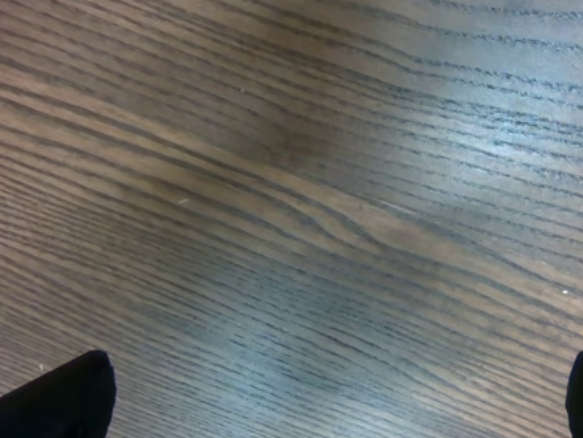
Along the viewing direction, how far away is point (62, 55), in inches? 6.6 inches
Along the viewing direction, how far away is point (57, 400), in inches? 3.2 inches
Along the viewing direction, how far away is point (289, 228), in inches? 6.6 inches
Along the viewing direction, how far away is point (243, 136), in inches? 6.4 inches
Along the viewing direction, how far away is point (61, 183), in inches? 7.1 inches
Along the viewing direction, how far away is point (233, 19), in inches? 6.0 inches
